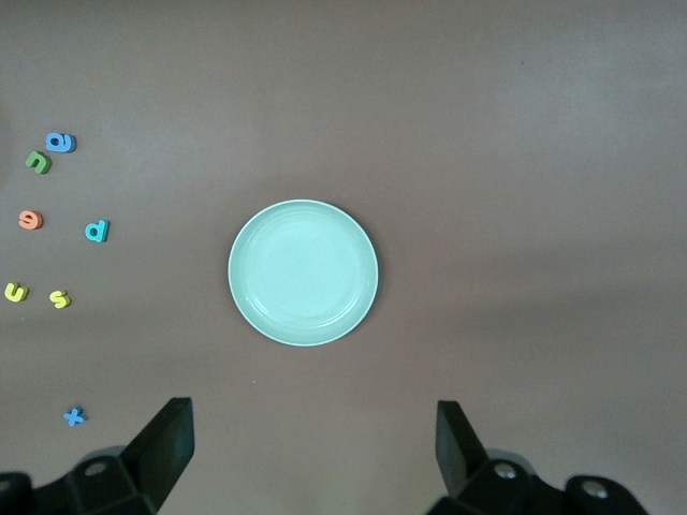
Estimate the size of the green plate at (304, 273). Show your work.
True size ≈ 19.8 cm
Edge pixels: (229, 273), (377, 273)
Size in pixels = 377 - 229 = 148 px
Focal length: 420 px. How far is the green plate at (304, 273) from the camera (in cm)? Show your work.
Distance = focal length * true size / size in pixels = 420 * 19.8 / 148 = 56.2 cm
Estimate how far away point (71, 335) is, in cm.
60.2
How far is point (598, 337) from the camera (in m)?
0.583
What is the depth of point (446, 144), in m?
0.540
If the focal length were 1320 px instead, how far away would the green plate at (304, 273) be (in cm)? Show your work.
Distance = focal length * true size / size in pixels = 1320 * 19.8 / 148 = 176.6 cm
